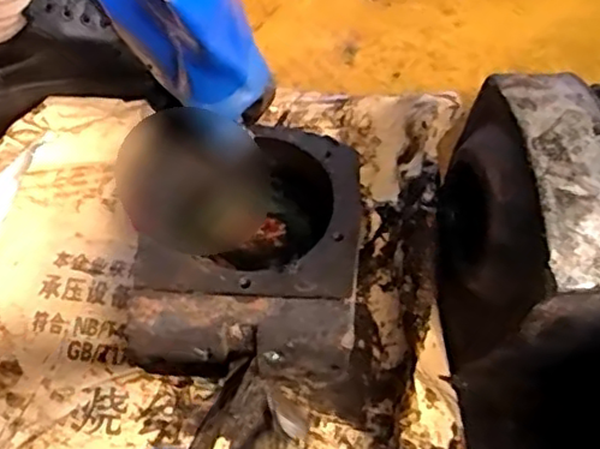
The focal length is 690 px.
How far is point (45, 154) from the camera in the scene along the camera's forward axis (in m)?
0.555

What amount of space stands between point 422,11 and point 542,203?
1.249 ft

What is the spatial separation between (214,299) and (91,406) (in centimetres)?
13.0

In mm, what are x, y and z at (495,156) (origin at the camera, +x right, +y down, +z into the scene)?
(118, -41, 416)

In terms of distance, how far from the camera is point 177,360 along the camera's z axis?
0.464 metres

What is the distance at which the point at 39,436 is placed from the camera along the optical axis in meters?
0.474

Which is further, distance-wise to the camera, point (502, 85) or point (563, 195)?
point (502, 85)

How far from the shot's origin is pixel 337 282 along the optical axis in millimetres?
463

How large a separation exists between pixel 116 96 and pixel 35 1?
106 mm

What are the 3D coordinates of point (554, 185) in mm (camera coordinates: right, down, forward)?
(142, -22, 386)

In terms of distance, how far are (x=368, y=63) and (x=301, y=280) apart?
291 millimetres

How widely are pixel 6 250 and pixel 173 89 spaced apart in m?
0.188

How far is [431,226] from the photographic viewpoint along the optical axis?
0.495m

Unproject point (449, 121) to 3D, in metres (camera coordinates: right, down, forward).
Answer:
(0.124, -0.086, 0.577)

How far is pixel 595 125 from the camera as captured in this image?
0.406m

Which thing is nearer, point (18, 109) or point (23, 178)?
point (23, 178)

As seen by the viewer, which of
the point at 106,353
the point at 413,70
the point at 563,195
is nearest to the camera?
the point at 563,195

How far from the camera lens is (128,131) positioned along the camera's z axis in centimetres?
58.2

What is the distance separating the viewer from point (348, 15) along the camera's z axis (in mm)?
708

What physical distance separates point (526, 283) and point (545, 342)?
62mm

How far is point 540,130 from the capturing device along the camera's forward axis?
0.401 m

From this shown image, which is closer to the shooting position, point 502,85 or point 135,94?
point 502,85

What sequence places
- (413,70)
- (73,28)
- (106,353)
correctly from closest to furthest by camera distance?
(106,353) → (73,28) → (413,70)
